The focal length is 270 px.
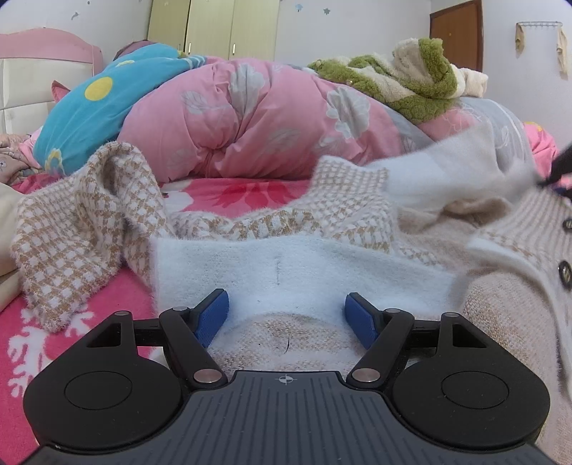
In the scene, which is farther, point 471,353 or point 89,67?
point 89,67

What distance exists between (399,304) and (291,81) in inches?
15.64

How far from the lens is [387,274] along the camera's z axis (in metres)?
0.156

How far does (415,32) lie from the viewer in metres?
1.852

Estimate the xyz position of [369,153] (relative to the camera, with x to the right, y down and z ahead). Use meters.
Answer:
(0.142, -0.142, 0.431)

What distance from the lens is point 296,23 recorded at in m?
1.816

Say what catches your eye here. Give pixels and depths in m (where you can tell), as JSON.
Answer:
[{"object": "green-and-cream fleece", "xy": [411, 78], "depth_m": 0.402}, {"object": "wardrobe", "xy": [214, 27], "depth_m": 1.438}, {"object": "brown door", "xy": [456, 32]}, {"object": "blue pillow", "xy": [89, 114], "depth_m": 0.312}, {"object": "rolled pink floral quilt", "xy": [268, 118], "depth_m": 0.384}, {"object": "sleeve", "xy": [82, 233], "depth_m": 0.192}]

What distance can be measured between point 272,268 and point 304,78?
15.75 inches

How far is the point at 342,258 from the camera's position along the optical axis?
0.155 meters

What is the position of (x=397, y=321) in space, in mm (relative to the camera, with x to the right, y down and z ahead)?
(40, 30, 86)

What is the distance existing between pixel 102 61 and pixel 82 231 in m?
1.365

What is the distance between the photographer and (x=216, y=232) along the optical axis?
0.610ft

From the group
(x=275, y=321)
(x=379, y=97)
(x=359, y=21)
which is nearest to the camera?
(x=275, y=321)

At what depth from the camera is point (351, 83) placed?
0.447 m

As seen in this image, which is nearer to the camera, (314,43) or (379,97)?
(379,97)

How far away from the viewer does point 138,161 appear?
0.669 ft

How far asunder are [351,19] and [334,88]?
2.276 m

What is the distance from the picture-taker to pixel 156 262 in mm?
138
